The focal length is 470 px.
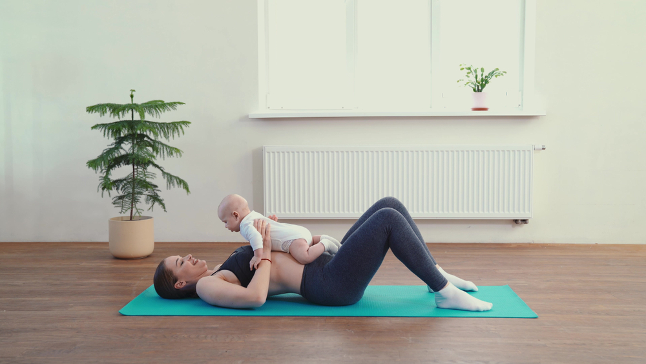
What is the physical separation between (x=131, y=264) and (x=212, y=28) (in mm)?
1778

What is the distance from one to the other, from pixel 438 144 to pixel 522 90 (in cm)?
79

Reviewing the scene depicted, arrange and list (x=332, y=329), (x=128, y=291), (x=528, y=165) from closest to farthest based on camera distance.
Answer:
1. (x=332, y=329)
2. (x=128, y=291)
3. (x=528, y=165)

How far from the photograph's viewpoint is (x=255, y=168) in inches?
139

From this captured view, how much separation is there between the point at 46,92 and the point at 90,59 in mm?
419

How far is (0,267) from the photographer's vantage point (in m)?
2.78

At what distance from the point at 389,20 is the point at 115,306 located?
109 inches

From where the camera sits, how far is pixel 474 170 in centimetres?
338

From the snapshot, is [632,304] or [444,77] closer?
[632,304]

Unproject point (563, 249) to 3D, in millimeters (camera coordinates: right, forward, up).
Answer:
(1647, 3217, -464)

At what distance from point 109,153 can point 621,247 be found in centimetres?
349

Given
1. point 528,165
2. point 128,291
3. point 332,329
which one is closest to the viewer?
point 332,329

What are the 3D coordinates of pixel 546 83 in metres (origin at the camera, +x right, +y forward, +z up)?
(1.61, 3.39, 0.71)

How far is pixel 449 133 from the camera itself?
3.46 m

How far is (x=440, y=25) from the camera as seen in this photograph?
3572 millimetres

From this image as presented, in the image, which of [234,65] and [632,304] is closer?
[632,304]

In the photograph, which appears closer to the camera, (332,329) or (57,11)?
(332,329)

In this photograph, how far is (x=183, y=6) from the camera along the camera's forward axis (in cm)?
346

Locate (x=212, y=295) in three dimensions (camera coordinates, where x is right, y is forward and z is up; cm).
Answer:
(-44, 188, -46)

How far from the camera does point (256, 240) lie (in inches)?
70.7

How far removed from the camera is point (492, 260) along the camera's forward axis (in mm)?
2900

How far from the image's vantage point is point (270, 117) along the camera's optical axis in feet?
11.4

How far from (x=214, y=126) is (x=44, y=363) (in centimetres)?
228
